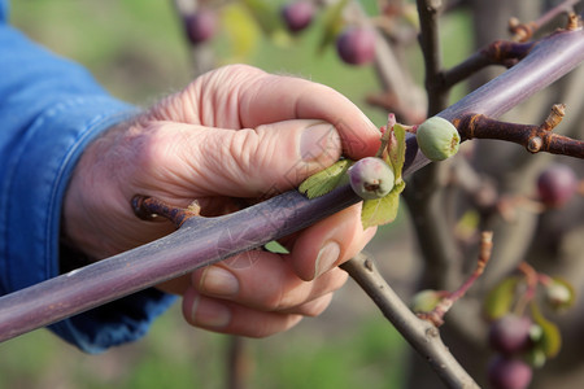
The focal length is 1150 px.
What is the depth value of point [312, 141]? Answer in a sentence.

That's 20 in.

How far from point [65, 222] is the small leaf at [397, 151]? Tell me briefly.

Roughly 10 in.

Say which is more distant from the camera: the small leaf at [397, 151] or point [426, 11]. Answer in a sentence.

Point [426, 11] is further away.

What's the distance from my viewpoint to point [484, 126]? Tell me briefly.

Maybe 18 in.

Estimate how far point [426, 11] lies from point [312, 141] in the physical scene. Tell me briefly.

Somewhere around 3 in.

